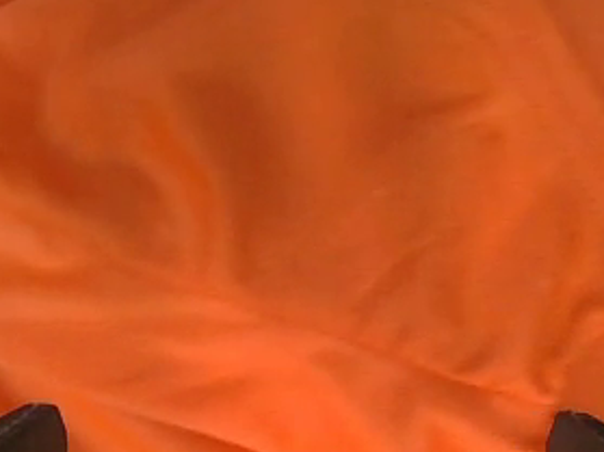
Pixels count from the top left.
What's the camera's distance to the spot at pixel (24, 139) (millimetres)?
206 mm.
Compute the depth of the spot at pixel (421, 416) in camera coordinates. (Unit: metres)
0.212 m.
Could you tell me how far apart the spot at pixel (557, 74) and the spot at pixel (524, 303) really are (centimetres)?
5.3 cm.
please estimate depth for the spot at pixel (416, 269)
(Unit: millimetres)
203 mm.
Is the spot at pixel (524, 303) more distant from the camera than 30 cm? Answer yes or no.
No.
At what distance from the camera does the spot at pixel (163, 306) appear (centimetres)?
21.8 cm.
